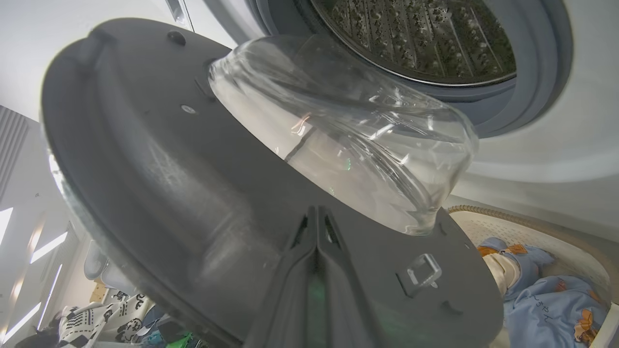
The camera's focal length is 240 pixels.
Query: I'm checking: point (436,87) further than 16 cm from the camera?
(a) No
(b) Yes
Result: b
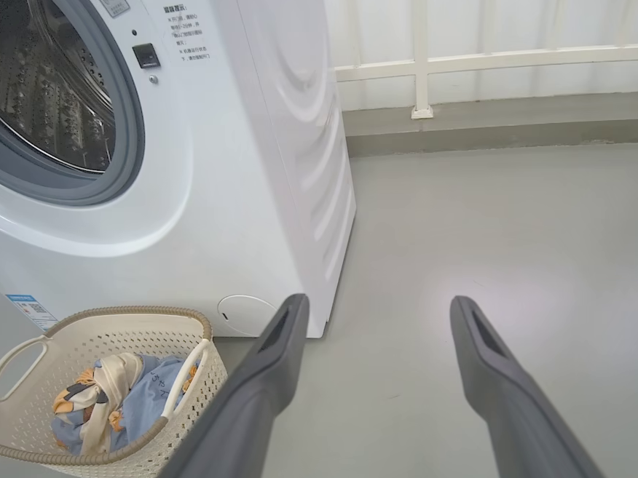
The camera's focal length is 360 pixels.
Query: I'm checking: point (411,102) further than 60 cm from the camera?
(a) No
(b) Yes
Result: b
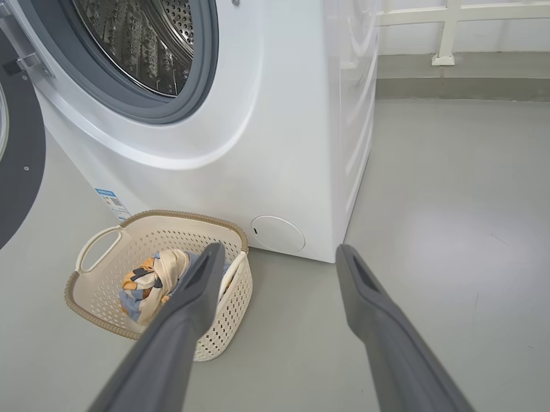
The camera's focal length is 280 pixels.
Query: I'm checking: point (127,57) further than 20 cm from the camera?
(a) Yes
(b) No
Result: a
